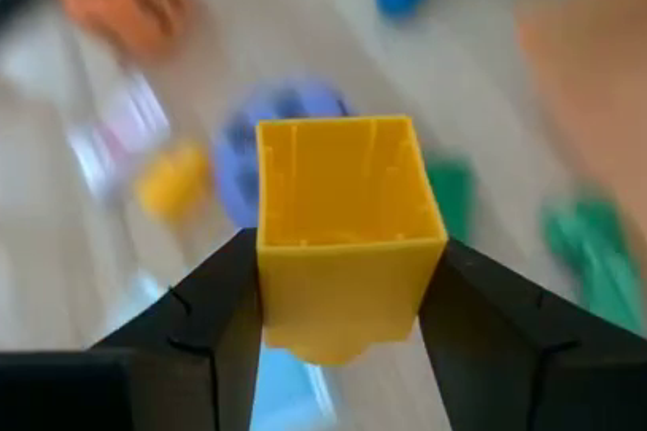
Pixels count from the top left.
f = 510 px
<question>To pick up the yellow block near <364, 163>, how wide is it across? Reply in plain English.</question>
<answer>About 3.2 centimeters, judging by the image.</answer>
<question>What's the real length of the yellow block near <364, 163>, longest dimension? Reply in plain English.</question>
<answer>My estimate is 5.0 centimeters.</answer>
